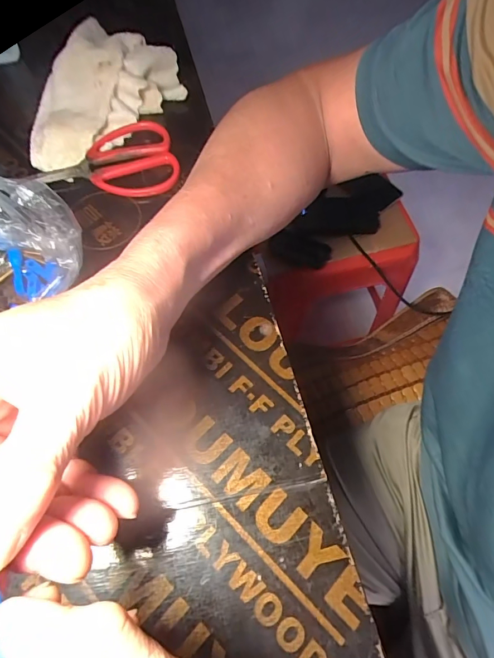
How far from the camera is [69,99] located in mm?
378

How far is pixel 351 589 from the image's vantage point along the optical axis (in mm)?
230

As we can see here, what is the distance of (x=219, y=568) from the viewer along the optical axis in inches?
9.18

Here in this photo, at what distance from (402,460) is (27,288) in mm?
423

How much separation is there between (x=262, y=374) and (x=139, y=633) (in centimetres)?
17.6

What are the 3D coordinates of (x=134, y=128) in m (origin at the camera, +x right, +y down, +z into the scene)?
(-0.107, -0.191, 0.382)

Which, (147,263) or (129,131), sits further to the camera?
(129,131)

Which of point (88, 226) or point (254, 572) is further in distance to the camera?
point (88, 226)

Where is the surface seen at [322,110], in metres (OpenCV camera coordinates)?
(0.059, -0.172, 0.315)

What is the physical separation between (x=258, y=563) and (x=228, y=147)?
0.272 metres

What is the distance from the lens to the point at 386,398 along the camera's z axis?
0.606 meters

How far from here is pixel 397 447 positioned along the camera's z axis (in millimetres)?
473

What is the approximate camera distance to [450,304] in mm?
725

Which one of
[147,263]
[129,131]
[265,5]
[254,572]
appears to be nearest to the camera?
[147,263]

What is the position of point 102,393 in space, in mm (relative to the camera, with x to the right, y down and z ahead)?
(-59, 26, 164)

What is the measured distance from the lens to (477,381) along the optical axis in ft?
1.081

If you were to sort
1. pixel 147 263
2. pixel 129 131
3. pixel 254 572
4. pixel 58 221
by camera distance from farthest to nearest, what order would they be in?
pixel 129 131 > pixel 58 221 > pixel 254 572 > pixel 147 263

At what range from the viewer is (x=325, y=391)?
628 mm

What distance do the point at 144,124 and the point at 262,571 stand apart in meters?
0.382

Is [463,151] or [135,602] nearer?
[135,602]

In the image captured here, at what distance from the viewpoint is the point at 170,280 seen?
210mm

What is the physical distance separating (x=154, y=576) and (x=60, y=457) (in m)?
0.127

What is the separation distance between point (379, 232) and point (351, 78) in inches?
19.44
